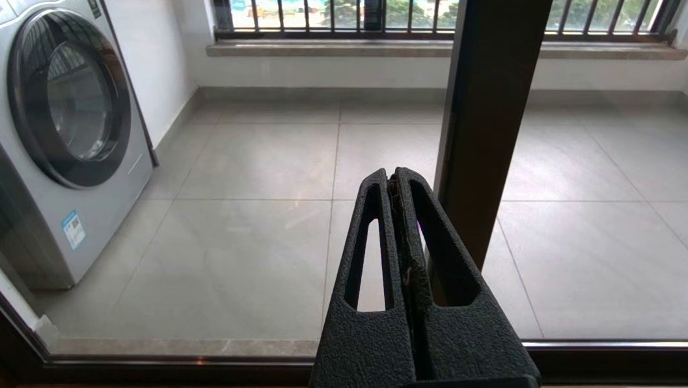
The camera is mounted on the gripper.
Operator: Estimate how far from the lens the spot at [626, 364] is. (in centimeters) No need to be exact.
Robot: roughly 86 centimeters
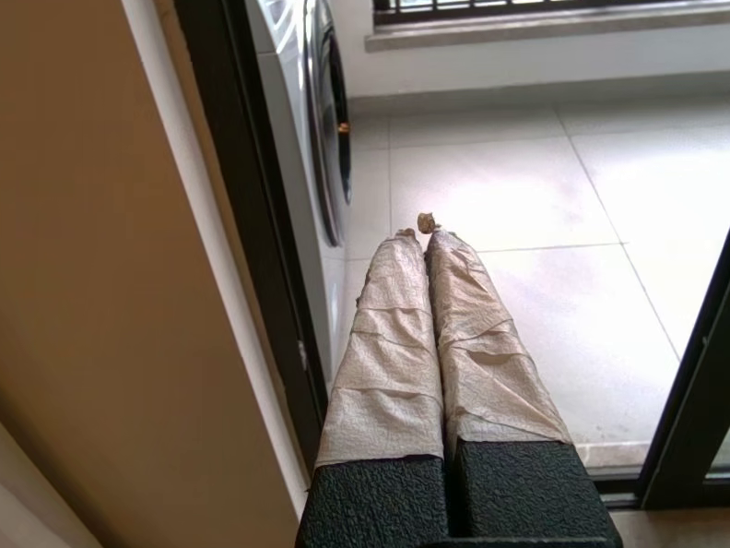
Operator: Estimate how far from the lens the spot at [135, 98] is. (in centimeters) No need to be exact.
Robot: roughly 44 centimeters
